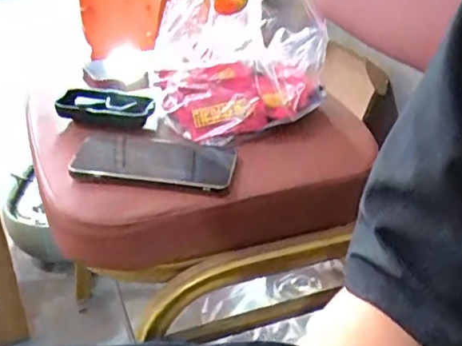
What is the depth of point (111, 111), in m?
0.68
